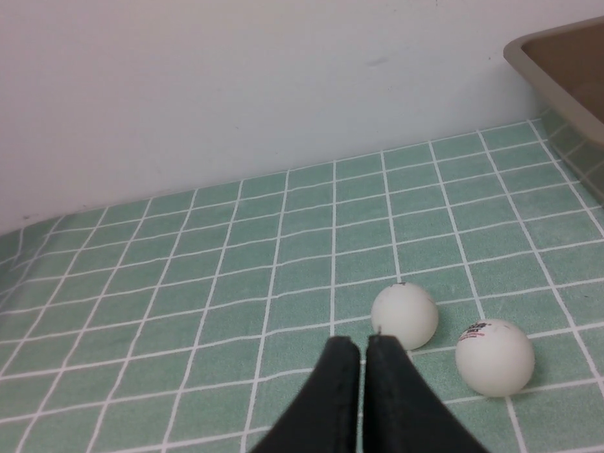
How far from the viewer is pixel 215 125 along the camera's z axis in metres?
0.540

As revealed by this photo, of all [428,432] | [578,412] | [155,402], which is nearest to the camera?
[428,432]

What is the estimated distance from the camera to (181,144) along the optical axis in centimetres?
55.0

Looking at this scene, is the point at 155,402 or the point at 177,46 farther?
the point at 177,46

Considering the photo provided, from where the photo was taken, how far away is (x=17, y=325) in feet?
1.460

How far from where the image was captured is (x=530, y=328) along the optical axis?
32.6cm

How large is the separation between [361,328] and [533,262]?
0.122 m

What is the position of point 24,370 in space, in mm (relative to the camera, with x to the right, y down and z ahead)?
(-180, 94, 399)

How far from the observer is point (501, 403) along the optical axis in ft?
0.950

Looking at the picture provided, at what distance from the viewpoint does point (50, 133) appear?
1.791 feet

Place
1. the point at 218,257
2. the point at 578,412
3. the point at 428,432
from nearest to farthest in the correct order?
the point at 428,432 < the point at 578,412 < the point at 218,257

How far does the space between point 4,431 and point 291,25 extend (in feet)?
1.171

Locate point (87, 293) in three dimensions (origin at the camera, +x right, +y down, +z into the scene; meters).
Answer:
(-0.162, 0.051, 0.460)

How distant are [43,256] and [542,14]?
47.2 centimetres

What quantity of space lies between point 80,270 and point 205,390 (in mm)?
201

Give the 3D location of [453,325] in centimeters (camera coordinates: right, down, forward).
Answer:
(9.0, 5.9, 34.4)

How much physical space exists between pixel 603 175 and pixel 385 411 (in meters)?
0.340

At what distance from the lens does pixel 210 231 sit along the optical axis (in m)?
0.499

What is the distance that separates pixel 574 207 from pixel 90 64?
0.406 metres

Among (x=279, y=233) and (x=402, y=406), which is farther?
(x=279, y=233)

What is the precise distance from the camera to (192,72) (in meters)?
0.514

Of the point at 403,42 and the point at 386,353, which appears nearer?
the point at 386,353

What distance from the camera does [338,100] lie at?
52.7 cm
